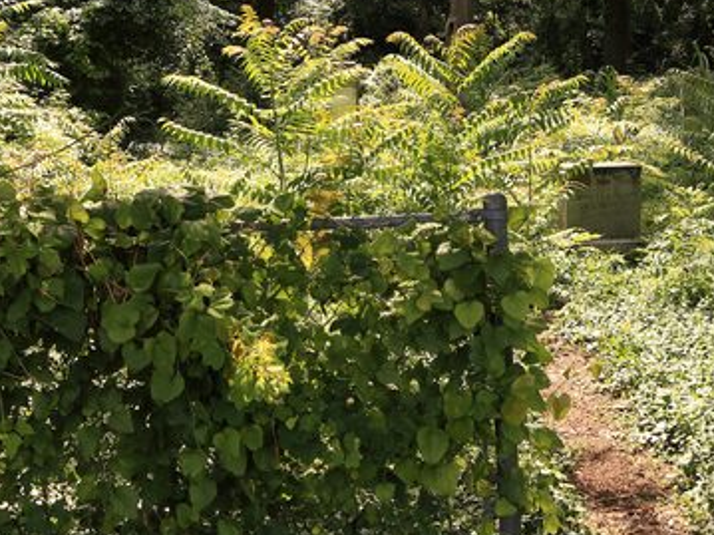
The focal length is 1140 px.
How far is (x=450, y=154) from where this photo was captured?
24.8 ft

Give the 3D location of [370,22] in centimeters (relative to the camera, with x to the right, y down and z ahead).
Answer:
(34, -594, 2757)

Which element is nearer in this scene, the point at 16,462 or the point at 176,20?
the point at 16,462

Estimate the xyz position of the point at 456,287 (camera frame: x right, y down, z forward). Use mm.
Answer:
(267, 52, 3059)

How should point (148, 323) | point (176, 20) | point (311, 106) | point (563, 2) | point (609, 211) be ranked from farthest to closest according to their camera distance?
1. point (563, 2)
2. point (176, 20)
3. point (609, 211)
4. point (311, 106)
5. point (148, 323)

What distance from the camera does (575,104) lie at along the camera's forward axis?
1296cm

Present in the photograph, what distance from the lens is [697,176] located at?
1151 cm

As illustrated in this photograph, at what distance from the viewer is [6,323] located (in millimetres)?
3041

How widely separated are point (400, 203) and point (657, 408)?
1985 mm

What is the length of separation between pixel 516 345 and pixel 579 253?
22.1ft

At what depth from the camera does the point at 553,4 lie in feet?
87.8

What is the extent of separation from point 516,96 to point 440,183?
322 centimetres

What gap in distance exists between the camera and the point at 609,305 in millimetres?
8208

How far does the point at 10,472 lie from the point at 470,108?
7.94 meters

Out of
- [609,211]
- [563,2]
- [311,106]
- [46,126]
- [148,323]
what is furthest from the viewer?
[563,2]

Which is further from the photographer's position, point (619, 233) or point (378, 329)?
point (619, 233)

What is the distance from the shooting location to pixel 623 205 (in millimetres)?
10043

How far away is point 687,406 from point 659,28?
23522 mm

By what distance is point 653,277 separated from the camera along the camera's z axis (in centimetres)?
866

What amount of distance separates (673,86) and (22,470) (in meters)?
14.3

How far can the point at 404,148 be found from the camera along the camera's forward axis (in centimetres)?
766

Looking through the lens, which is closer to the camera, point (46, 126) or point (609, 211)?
point (609, 211)

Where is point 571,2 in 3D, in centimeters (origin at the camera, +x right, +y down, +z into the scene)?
(509, -629, 2646)
